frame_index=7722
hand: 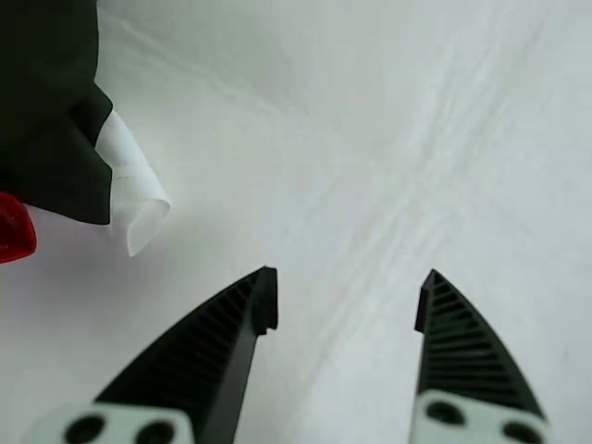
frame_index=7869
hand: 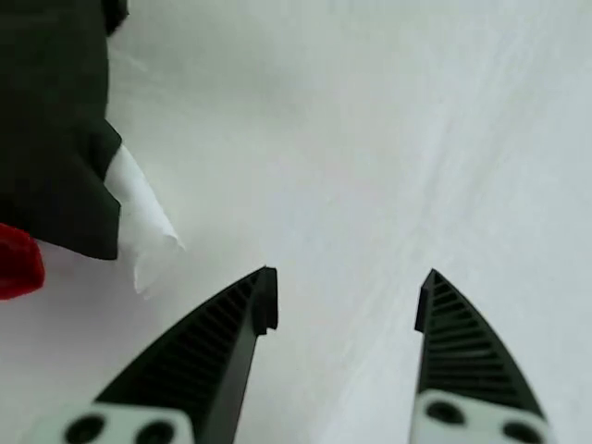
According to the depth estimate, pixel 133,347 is 22.2 centimeters from the camera.
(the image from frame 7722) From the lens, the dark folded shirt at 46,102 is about 15.8 centimeters away.
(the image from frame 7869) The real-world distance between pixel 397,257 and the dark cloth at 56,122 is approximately 15.9 centimeters.
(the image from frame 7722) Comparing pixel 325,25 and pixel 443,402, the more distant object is pixel 325,25.
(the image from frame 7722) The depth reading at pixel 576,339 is 22.2 centimeters.
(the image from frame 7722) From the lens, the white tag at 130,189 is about 18.5 centimeters away.
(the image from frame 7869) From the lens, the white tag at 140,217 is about 18.6 centimeters away.
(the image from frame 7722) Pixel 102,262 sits 21.7 centimeters from the camera.
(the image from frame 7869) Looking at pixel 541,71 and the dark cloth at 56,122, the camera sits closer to the dark cloth at 56,122.
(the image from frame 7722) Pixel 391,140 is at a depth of 19.9 centimeters.
